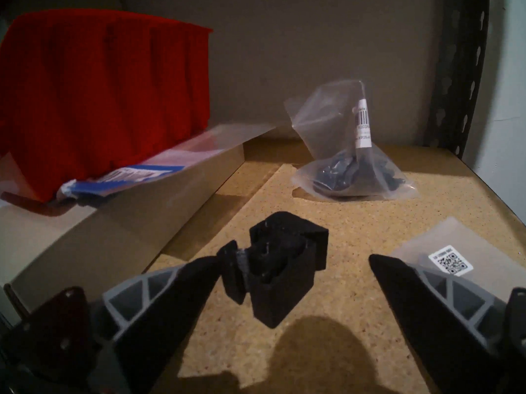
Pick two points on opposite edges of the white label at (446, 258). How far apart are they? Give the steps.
True size ≈ 1.8 cm
Edges: (438, 250), (462, 274)
Size in the image = sqrt((462 - 438)^2 + (274 - 250)^2) = 34 px
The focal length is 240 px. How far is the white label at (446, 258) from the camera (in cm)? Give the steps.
Distance = focal length * true size / size in the image = 240 * 1.8 / 34 = 12.7 cm
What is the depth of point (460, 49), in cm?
23.2
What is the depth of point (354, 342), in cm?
8.7
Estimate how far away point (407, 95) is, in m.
0.284
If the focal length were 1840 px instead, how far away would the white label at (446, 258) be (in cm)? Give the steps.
Distance = focal length * true size / size in the image = 1840 * 1.8 / 34 = 97.4 cm
